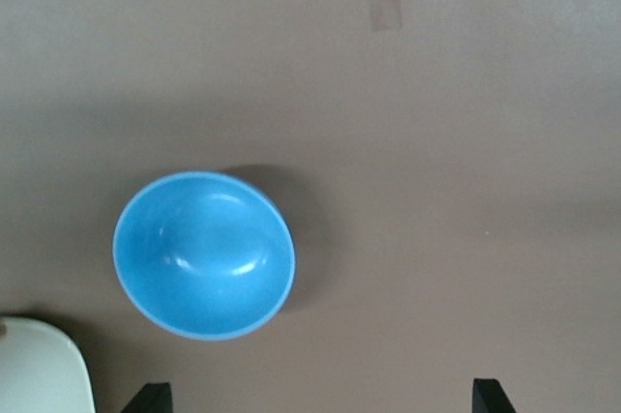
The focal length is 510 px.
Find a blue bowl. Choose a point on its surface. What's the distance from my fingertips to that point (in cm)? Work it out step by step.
Where the fingertips would meet: pixel (325, 390), depth ~ 16.4 cm
Blue bowl: pixel (203, 252), depth ~ 42.4 cm
Forward = object depth - fingertip depth = 42.4 - 16.4 = 26.0 cm
Right of the fingertips ~ -11.9 cm
Down from the fingertips ~ -1.7 cm
Distance = sqrt(forward**2 + right**2 + down**2) = sqrt(26.0**2 + (-11.9)**2 + (-1.7)**2) = 28.6 cm
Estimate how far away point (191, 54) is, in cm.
38.6
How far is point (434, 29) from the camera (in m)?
0.38
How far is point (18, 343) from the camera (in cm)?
40.3
